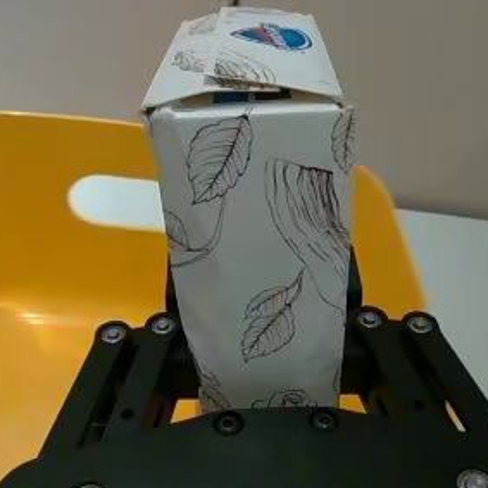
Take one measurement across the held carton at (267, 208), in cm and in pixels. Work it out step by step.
Actual span: about 3.3 cm
Opposite edges: (167, 227), (348, 194)
Span in the image = sqrt((348 - 167)^2 + (227 - 194)^2) = 184 px
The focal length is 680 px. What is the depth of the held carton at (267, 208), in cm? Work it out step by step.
Depth = focal length * actual span / span in the image = 680 * 3.3 / 184 = 12.2 cm
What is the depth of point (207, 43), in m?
0.135
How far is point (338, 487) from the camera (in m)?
0.106
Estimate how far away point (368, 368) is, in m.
0.148
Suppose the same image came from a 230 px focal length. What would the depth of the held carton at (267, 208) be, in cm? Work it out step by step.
Depth = focal length * actual span / span in the image = 230 * 3.3 / 184 = 4.1 cm
